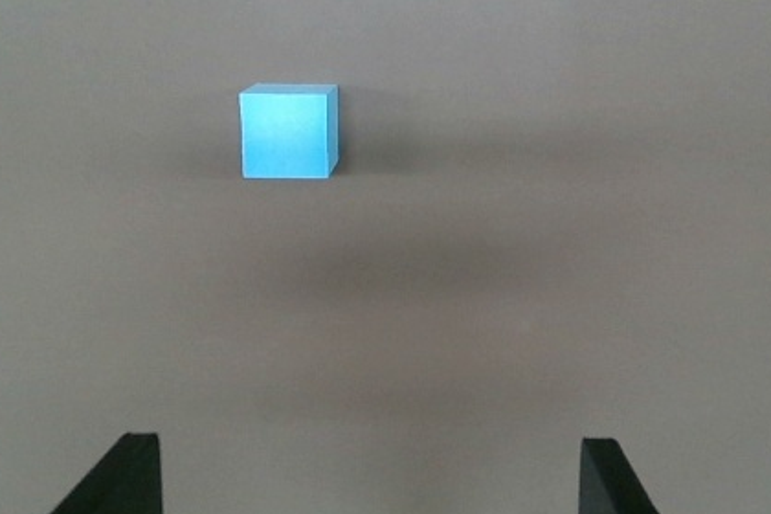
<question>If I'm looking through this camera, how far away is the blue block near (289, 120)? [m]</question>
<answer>0.490 meters from the camera.</answer>
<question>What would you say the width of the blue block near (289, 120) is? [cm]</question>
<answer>About 6.5 centimeters across.</answer>
